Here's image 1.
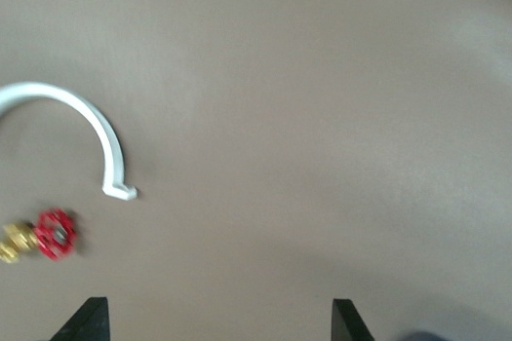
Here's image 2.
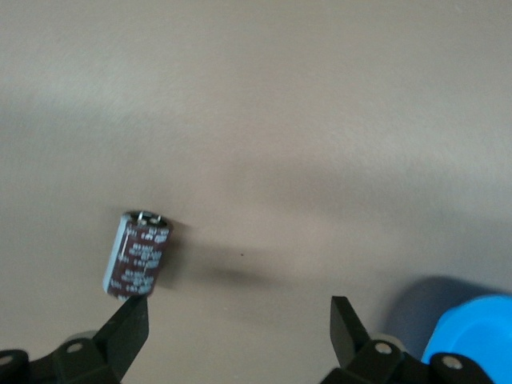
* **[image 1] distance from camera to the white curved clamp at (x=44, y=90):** 15 in
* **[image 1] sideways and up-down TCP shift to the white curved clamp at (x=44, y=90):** Left by 8 in / up by 5 in
